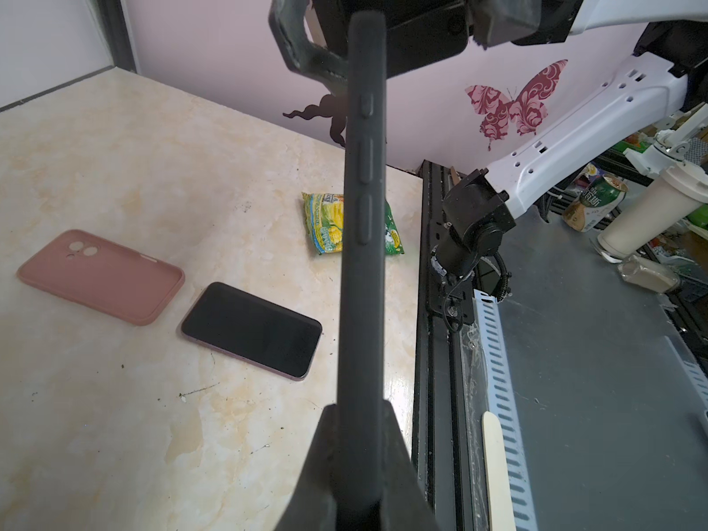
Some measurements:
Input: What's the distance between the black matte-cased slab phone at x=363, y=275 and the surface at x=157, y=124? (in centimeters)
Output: 63.9 centimeters.
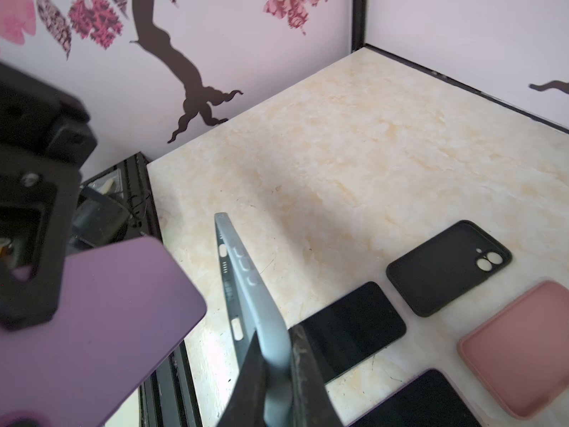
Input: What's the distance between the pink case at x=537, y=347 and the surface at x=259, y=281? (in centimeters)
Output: 35.5 centimeters.
